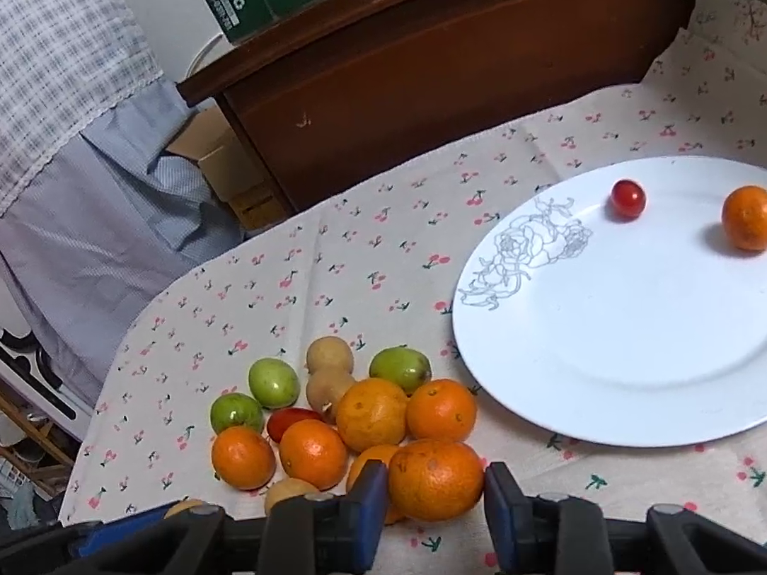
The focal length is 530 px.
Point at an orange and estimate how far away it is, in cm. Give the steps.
Position in the image: (434, 475)
Endpoints: (436, 439), (436, 520)
Apparent size = 520 − 439 = 81 px
True size ≈ 2.3 cm
Distance = focal length × true size / apparent size = 530 × 2.3 / 81 = 15.0 cm
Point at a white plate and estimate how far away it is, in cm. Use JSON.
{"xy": [615, 332], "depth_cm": 22.9}
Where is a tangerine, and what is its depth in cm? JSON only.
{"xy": [241, 453], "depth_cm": 24.1}
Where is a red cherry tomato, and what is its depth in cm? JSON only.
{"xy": [626, 194], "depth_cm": 27.0}
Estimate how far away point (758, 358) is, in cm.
18.3
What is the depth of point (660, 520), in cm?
8.4
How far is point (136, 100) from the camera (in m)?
0.588
